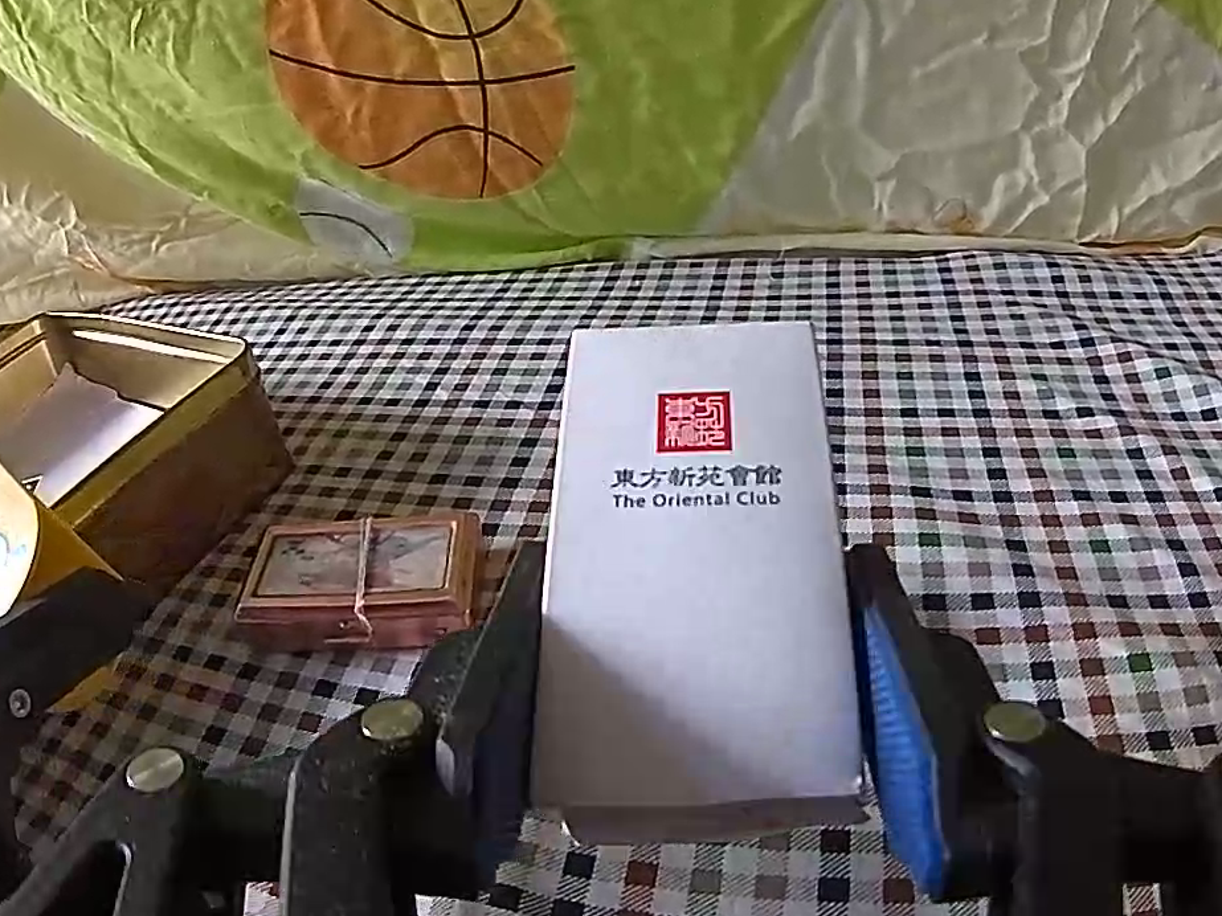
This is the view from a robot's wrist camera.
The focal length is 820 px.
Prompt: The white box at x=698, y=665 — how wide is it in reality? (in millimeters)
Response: Approx. 39 mm.

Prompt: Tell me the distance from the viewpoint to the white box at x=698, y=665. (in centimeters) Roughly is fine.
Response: Approx. 10 cm.

